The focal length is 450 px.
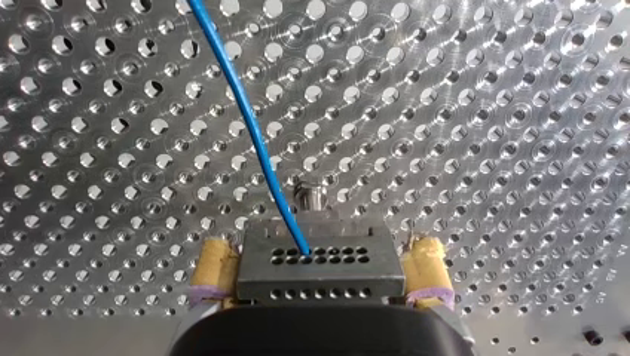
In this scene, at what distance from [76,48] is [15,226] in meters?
0.117

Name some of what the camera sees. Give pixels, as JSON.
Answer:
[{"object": "cable", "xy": [245, 111]}]

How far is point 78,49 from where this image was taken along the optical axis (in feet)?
0.702

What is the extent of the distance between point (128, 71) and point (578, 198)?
261 mm

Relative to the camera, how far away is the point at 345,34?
216 mm

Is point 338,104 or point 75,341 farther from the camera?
point 75,341

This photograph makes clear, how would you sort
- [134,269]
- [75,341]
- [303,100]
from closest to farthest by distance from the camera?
1. [303,100]
2. [134,269]
3. [75,341]

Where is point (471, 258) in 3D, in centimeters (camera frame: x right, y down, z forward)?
(9.9, 4.4, 28.7)

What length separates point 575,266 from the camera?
11.59 inches

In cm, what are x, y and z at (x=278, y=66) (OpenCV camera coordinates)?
(-1.9, -6.2, 22.2)

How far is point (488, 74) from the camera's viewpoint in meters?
0.229

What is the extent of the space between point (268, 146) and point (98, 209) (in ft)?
0.347

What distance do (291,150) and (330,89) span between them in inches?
1.56

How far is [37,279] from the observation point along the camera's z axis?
0.279 meters

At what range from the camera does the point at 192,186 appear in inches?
9.94

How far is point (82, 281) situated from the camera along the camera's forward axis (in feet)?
0.924

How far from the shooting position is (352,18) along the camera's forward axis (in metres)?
0.213

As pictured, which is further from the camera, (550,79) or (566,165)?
(566,165)
